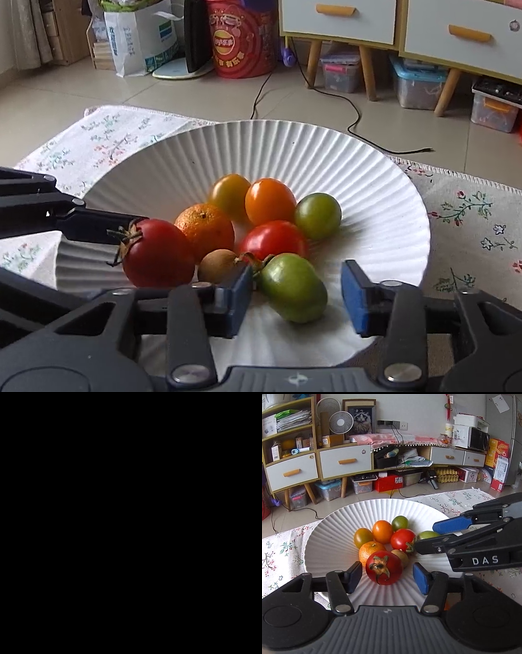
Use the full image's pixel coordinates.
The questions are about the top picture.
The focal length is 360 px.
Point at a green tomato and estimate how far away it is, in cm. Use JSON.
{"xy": [293, 287], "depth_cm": 13.5}
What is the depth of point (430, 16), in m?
0.838
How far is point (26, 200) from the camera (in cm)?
13.4
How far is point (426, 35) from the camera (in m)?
0.878
